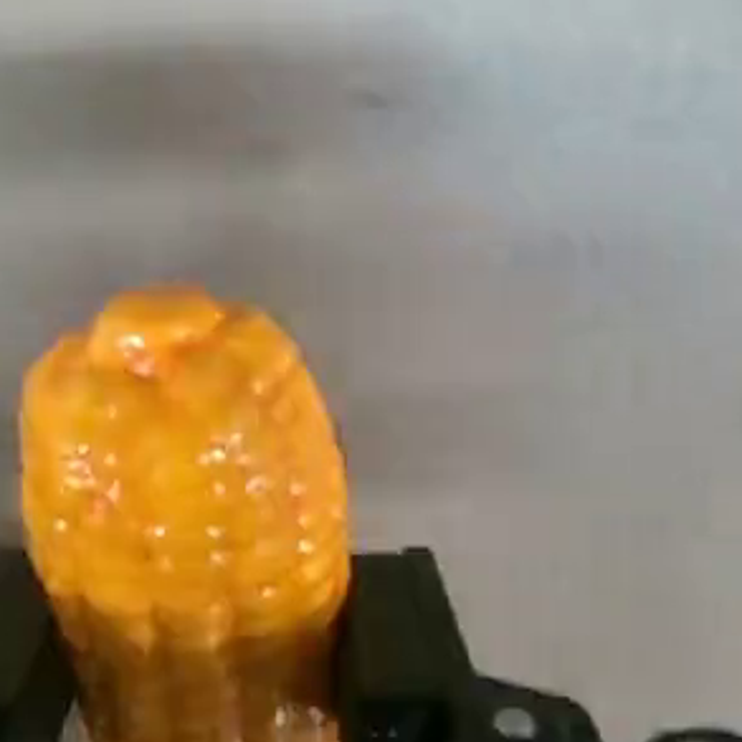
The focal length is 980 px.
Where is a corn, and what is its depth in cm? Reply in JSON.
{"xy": [193, 528], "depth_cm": 11.3}
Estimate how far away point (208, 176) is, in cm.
24.3
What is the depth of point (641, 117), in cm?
23.2
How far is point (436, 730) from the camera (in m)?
0.104
